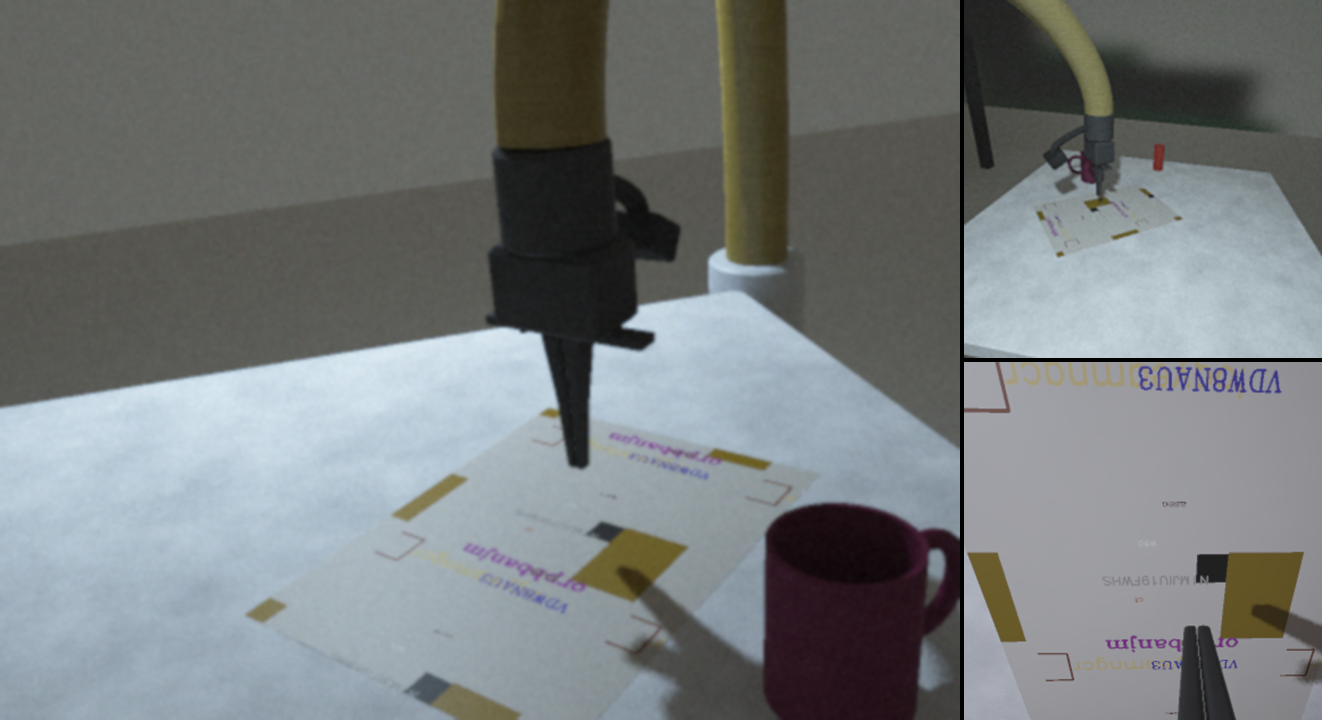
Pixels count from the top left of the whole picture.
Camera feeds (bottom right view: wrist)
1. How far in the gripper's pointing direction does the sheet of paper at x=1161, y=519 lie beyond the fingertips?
About 4.5 centimeters
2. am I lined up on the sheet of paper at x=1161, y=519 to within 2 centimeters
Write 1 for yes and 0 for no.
0
